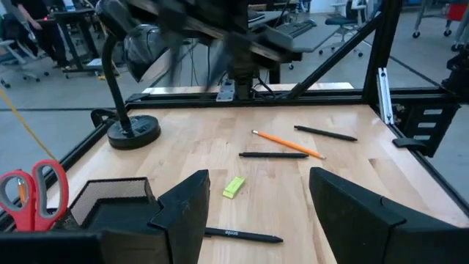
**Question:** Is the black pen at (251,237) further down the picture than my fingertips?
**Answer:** Yes.

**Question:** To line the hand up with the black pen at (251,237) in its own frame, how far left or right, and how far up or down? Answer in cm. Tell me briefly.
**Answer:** The gripper should go 1 cm right and 20 cm down.

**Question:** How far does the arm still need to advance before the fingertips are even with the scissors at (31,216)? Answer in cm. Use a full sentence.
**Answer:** Moving straight along its axis, the tool tip reaches the level of the scissors at (31,216) after 13 cm.

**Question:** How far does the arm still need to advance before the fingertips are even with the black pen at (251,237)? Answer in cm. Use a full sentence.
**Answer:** Moving straight along its axis, the tool tip reaches the level of the black pen at (251,237) after 18 cm.

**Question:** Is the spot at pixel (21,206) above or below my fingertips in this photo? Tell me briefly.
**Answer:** The spot at pixel (21,206) appears below the fingertips in the photo.

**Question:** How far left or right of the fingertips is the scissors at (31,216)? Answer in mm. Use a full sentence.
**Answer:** The left-right offset of the scissors at (31,216) with respect to the end effector is 253 mm left.

